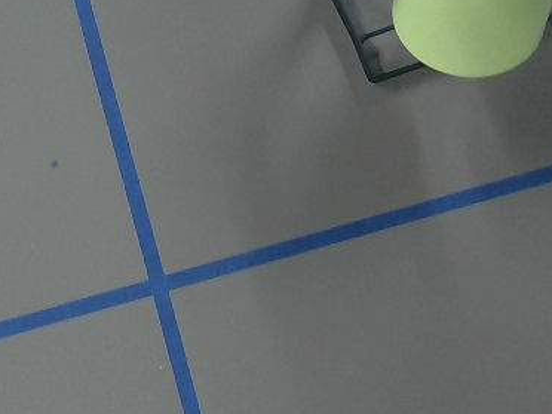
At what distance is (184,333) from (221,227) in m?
0.070

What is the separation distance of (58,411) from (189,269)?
0.119 metres

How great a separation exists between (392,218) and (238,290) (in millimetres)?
106

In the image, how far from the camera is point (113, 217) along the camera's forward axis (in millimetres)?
430

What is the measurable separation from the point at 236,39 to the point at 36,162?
150 millimetres

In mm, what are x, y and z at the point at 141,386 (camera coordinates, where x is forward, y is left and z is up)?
(420, 83, -111)

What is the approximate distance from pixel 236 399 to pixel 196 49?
0.223 m

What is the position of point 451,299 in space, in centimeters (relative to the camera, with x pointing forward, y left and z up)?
(43.3, -10.8, -5.7)

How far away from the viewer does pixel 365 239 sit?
43.4 cm

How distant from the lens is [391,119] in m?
0.442

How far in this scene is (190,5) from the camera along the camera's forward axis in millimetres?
445

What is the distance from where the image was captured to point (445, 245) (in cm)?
43.6

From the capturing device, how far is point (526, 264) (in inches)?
17.19

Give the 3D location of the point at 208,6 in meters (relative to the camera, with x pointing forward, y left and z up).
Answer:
(0.445, 0.044, 0.129)

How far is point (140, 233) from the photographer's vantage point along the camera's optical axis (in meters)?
0.429

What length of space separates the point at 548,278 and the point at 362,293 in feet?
0.376

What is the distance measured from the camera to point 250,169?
17.16 inches

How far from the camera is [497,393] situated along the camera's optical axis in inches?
16.87
